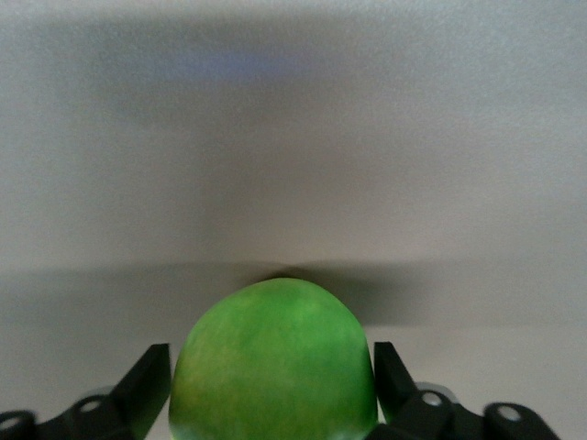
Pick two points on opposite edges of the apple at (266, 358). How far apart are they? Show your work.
Actual size ~ 7.1 cm
Endpoints: (178, 358), (370, 358)
Apparent size = 370 - 178 = 192 px
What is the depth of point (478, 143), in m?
0.125
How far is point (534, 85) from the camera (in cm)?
11.4
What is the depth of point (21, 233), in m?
0.157
